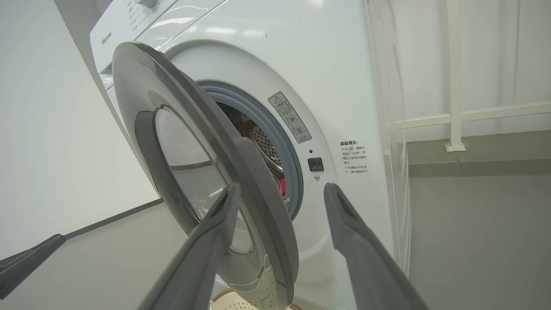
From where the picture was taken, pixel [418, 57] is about 79.6 cm away.
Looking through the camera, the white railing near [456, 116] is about 77.5 cm away.
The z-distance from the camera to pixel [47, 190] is 114.6 cm.
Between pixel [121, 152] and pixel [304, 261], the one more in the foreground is pixel [304, 261].
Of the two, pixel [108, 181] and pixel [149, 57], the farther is pixel [108, 181].
